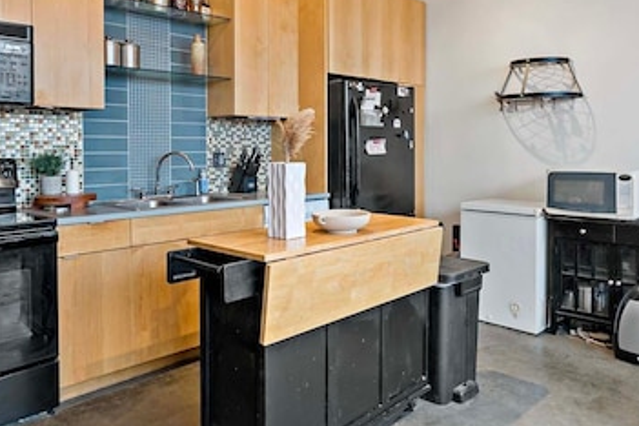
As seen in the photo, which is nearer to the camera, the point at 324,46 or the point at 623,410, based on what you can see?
the point at 623,410

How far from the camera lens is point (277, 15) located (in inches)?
160

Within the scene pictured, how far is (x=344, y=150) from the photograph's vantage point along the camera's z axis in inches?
166

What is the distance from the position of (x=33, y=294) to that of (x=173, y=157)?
5.12 ft

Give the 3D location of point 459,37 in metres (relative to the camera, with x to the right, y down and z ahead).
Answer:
(1.30, -1.66, 4.83)

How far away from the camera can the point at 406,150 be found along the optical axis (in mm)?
4838

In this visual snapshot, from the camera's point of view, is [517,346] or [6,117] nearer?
[6,117]

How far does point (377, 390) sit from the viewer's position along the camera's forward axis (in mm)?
2565

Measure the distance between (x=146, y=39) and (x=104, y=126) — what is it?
0.71 m

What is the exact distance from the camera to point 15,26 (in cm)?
270

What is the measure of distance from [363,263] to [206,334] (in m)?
0.73

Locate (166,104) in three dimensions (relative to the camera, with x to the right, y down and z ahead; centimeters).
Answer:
(-114, -82, 381)

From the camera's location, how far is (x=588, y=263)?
13.2 feet

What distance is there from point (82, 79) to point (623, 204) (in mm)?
3588

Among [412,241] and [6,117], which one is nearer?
[412,241]

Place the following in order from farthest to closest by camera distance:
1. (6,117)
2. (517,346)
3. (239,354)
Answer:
(517,346)
(6,117)
(239,354)

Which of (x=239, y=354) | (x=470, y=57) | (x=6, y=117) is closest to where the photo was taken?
(x=239, y=354)

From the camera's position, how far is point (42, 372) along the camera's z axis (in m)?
2.67

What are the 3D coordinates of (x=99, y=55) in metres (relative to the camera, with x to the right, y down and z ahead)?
(-1.33, -0.95, 3.04)

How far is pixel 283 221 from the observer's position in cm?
221

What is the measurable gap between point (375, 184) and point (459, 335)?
1.82m

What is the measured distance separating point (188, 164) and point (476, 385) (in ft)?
8.10

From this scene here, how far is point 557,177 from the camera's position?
3.90 metres
